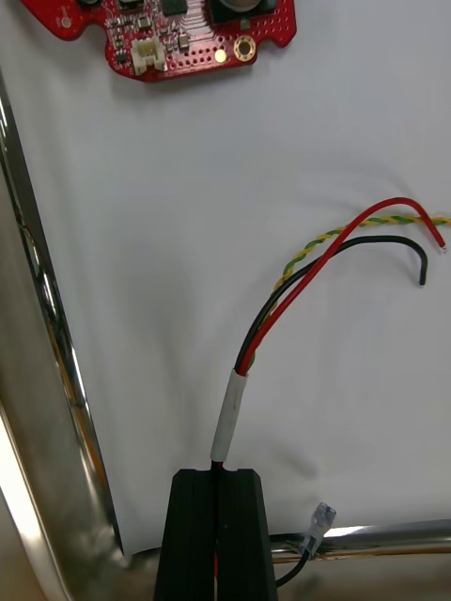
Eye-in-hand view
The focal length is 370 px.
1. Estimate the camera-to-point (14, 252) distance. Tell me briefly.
The distance between the lens and point (14, 252) is 0.113m.
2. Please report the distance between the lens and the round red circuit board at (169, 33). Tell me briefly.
The round red circuit board at (169, 33) is at a depth of 0.095m.
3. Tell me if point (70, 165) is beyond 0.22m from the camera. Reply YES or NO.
NO.
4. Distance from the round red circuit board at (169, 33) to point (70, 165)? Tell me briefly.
The distance from point (70, 165) to the round red circuit board at (169, 33) is 0.047m.
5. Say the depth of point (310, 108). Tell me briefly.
Relative to the camera, point (310, 108) sits at a depth of 0.108m.
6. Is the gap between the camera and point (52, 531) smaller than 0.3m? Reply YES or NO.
YES.
